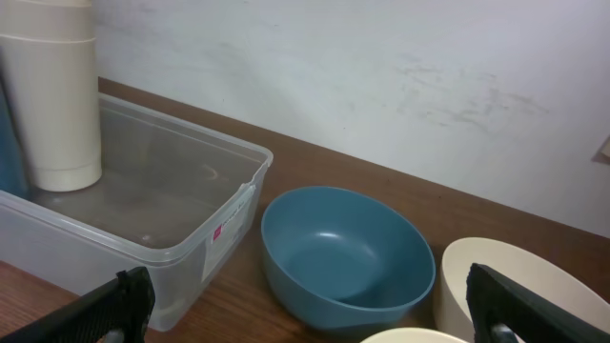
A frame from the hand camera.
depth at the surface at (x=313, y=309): 24 cm
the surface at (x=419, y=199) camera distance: 54 cm
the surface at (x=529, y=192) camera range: 58 cm
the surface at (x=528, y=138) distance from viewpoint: 54 cm
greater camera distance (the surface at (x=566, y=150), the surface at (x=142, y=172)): the surface at (x=566, y=150)
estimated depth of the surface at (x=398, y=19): 52 cm
